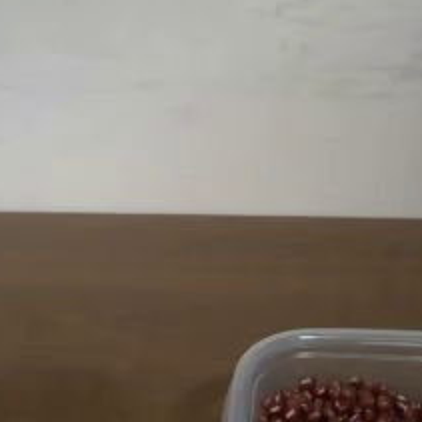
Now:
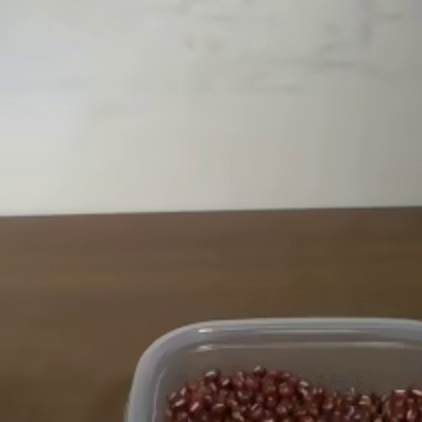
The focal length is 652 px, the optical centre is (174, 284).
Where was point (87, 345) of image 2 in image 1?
[173, 345]
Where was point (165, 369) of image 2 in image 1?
[262, 374]
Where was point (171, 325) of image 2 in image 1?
[266, 330]
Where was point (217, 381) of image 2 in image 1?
[311, 389]
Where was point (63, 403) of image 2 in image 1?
[149, 401]
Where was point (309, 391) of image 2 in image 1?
[407, 405]
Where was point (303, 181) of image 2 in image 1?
[393, 190]
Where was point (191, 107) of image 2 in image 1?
[282, 111]
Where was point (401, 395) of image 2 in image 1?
out of view
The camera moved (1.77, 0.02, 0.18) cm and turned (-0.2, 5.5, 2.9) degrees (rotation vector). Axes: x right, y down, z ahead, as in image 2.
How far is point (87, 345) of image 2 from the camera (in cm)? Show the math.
Match in image 1: (173, 345)
Lens distortion: small
With the camera's turn undone = (173, 345) rotated by (0.2, -5.5, -2.9) degrees = (113, 345)
Disparity in x = 113 - 87 = 26 px
Pixels from centre = 113 - 174 = -61 px
Depth = (focal length * move right - pixels from centre * move ahead) / disparity = (652 * 1.77 - (-61) * 0.18) / 26 = (1154.04 - (-10.98)) / 26 = 1165.02 / 26 = 44.8 cm
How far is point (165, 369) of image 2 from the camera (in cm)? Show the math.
Match in image 1: (262, 374)
Lens distortion: small
With the camera's turn undone = (262, 374) rotated by (0.2, -5.5, -2.9) degrees = (203, 368)
Disparity in x = 203 - 165 = 38 px
Pixels from centre = 203 - 174 = 29 px
Depth = (focal length * move right - pixels from centre * move ahead) / disparity = (652 * 1.77 - 29 * 0.18) / 38 = (1154.04 - 5.22) / 38 = 1148.82 / 38 = 30.2 cm
